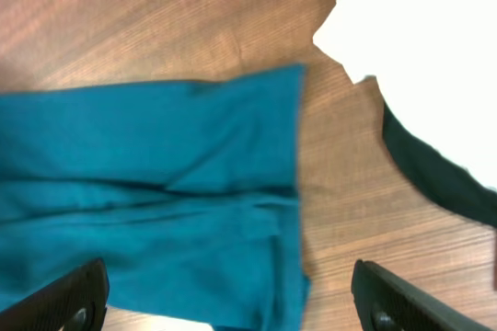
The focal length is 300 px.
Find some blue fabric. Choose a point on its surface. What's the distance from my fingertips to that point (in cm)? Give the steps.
Where the fingertips would meet: at (235, 274), depth: about 9.5 cm
Blue fabric: at (130, 174), depth: about 31.1 cm
Ahead = object depth - fingertip depth = 31.1 - 9.5 = 21.6 cm
Right of the fingertips: about -11.1 cm
Down from the fingertips: about -2.5 cm
Total distance = sqrt(ahead^2 + right^2 + down^2) = sqrt(21.6^2 + (-11.1)^2 + (-2.5)^2) = 24.4 cm
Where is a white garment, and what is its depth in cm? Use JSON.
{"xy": [444, 50], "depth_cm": 20.3}
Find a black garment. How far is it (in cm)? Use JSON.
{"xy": [443, 180], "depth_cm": 22.8}
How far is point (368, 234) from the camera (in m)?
0.253
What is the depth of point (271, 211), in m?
0.268
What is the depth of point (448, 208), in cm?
23.1
